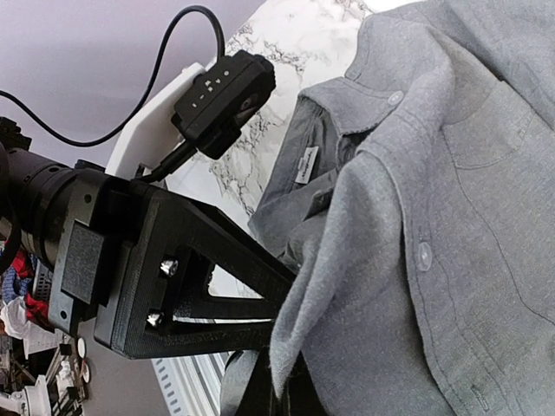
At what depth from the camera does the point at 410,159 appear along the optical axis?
12.9 centimetres

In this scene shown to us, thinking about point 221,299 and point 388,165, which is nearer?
point 388,165

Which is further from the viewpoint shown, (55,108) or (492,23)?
(55,108)

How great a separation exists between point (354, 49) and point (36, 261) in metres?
0.632

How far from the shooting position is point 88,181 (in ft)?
0.306

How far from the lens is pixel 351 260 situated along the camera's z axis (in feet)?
0.393

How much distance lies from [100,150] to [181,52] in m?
0.240

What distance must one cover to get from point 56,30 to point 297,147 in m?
0.426

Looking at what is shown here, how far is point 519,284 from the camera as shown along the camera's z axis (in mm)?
120

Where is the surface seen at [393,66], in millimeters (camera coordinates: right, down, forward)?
(84, -96, 179)

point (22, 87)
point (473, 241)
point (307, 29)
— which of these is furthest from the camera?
point (22, 87)

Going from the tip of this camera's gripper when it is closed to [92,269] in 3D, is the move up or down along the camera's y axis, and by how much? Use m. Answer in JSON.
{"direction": "up", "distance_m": 0.030}

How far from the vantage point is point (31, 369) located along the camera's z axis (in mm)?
613

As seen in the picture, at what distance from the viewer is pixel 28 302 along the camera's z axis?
1.465 ft

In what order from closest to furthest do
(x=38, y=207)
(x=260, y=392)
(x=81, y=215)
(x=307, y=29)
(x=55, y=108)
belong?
(x=260, y=392) < (x=81, y=215) < (x=38, y=207) < (x=307, y=29) < (x=55, y=108)

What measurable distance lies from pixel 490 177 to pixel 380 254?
0.097 m

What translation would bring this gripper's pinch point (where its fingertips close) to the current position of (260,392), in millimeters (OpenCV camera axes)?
(-4, -4, -27)

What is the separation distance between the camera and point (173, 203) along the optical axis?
10.0 centimetres

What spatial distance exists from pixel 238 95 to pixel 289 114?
0.562 ft

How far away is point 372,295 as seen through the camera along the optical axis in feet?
0.411

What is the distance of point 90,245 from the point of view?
3.58 inches

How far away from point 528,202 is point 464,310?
75 millimetres

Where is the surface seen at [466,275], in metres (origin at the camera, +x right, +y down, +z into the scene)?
(0.106, 0.037, 0.136)

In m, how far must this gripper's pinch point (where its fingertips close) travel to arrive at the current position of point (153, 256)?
0.055

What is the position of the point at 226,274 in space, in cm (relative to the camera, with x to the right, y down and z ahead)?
(-4.3, 6.6, 28.5)

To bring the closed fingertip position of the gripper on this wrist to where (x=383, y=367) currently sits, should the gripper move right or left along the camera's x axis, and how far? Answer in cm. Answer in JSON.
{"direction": "right", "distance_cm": 5.2}

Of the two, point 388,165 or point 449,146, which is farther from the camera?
point 449,146
